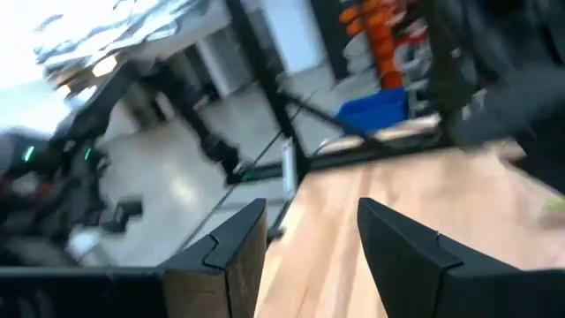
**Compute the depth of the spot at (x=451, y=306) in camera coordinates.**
It's 55 millimeters away.

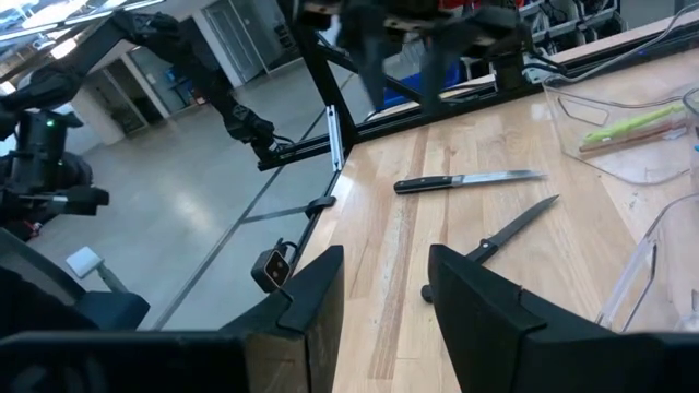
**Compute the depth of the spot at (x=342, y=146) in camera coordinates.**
It's 812 millimeters away.

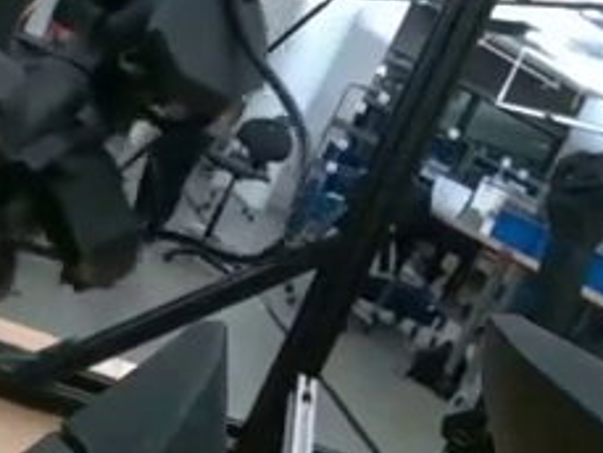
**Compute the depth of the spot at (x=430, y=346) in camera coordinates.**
It's 5284 millimeters away.

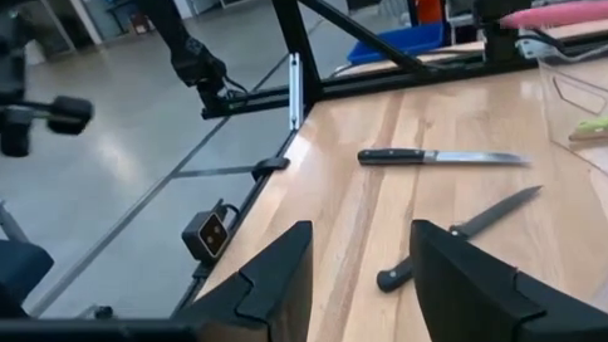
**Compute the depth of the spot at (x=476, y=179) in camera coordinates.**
It's 483 millimeters away.

